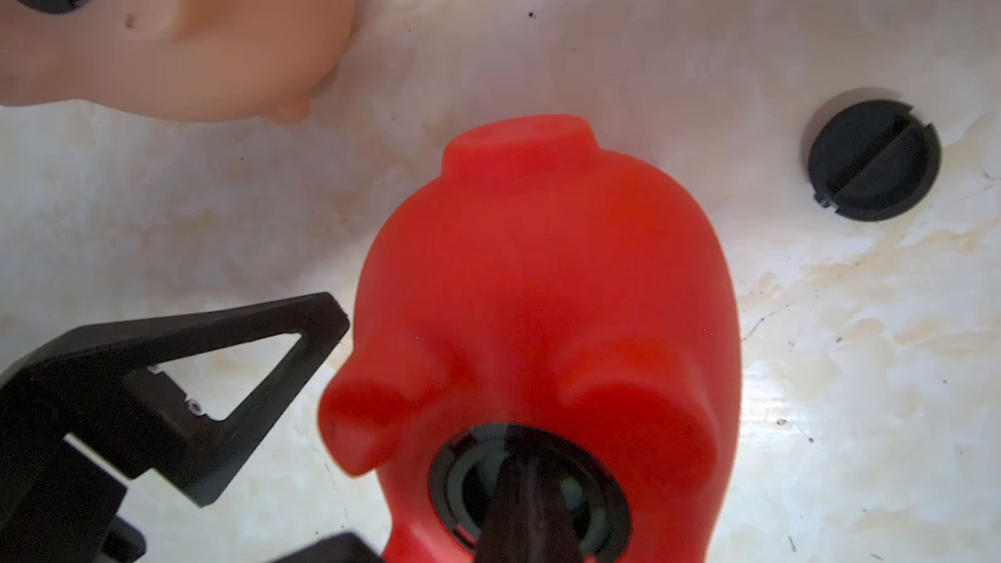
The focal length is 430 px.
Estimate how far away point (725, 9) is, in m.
0.155
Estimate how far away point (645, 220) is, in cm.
9.0
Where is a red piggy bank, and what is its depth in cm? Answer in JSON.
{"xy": [545, 316], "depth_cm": 8.0}
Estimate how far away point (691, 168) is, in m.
0.164
